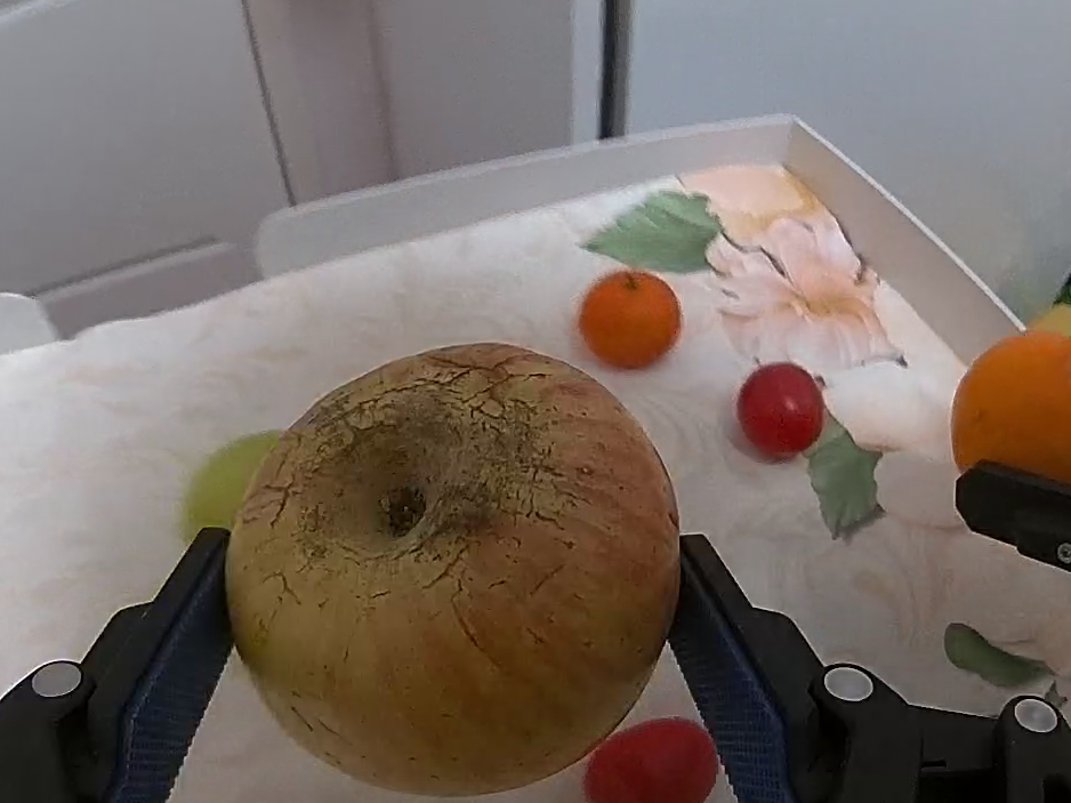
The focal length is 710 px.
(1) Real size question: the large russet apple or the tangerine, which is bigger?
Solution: large russet apple
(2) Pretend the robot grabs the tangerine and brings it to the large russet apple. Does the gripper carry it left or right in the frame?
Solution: left
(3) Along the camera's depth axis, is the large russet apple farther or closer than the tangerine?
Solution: closer
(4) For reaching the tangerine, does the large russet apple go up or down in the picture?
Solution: up
